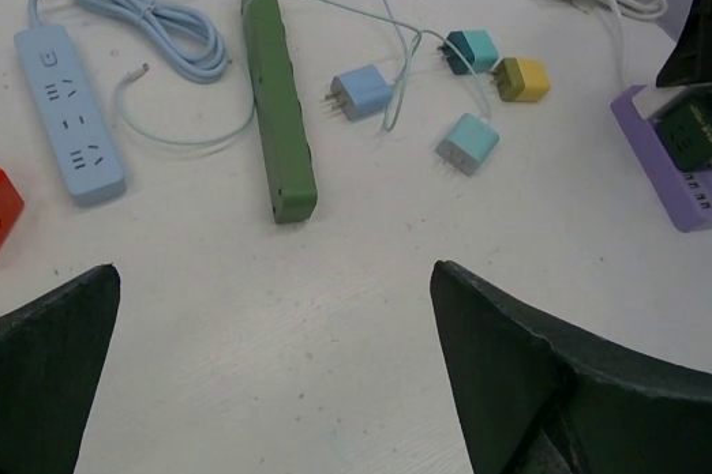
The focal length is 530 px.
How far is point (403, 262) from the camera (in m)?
0.450
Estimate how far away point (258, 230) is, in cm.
44.0
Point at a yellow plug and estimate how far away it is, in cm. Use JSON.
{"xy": [520, 76], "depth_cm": 54.1}
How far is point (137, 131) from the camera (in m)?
0.464
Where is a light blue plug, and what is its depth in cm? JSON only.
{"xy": [468, 143], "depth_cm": 48.7}
